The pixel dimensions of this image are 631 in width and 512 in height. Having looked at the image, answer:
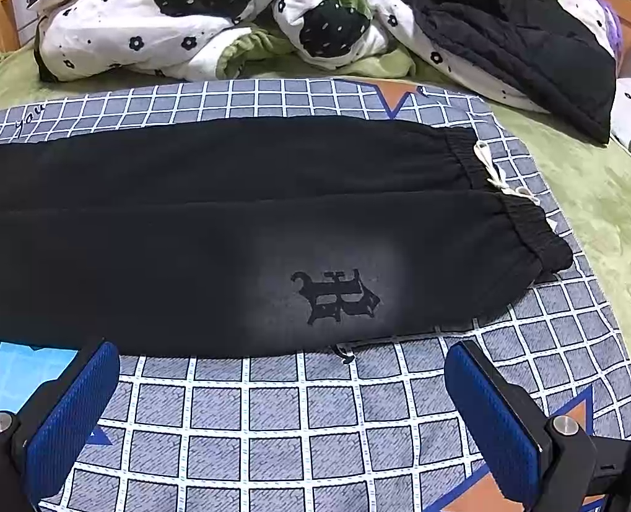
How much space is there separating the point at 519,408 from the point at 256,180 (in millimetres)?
388

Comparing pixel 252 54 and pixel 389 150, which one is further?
pixel 252 54

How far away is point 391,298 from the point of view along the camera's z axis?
326 millimetres

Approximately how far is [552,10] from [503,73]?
0.910 ft

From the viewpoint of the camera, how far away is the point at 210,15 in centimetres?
54.6

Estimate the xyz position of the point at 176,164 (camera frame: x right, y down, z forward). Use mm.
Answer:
(-168, -110, 434)

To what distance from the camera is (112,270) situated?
1.001 feet

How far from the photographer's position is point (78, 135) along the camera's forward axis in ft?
1.509

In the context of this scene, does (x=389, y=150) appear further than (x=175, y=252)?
Yes

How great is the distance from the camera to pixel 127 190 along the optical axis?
400mm

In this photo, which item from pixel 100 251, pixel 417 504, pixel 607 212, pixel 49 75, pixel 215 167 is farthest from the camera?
pixel 49 75

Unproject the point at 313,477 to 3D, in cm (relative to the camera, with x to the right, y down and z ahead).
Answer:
(0.2, 15.2, 23.1)

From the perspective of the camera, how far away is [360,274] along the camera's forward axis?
0.337 meters

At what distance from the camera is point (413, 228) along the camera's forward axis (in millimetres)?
374

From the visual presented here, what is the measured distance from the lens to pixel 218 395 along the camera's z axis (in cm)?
26.6

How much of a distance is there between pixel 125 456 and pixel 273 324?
0.155 m

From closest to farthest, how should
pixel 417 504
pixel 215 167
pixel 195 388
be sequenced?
1. pixel 417 504
2. pixel 195 388
3. pixel 215 167

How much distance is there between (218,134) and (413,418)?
1.327ft

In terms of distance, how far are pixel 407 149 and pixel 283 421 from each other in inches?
14.51

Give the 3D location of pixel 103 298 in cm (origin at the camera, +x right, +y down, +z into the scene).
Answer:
(-18.1, 3.9, 29.2)

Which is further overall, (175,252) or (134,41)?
(134,41)

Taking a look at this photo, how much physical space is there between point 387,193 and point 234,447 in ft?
0.958

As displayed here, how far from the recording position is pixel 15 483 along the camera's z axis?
4.5cm
